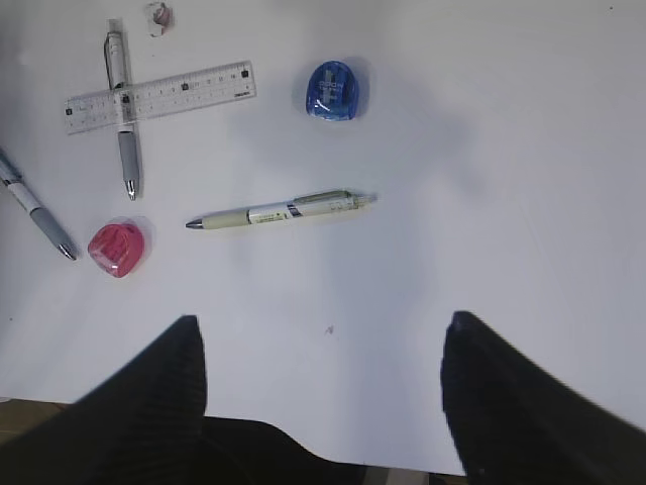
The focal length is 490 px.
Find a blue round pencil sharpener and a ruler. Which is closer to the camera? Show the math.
Blue round pencil sharpener: at (333, 88), depth ≈ 35.4 cm
Ruler: at (227, 83), depth ≈ 39.2 cm
Comparison: 35.4 < 39.2
Closer to the camera: blue round pencil sharpener
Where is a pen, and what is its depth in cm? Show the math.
Position in the image: (337, 201)
Endpoints: (188, 227), (369, 195)
Apparent size = √((369 - 188)² + (227 - 195)²) = 184 px
True size ≈ 14.5 cm
Distance = focal length · true size / apparent size = 490 · 14.5 / 184 = 38.6 cm
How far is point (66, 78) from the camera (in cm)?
42.8
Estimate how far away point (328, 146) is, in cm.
37.3
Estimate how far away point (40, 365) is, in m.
0.43
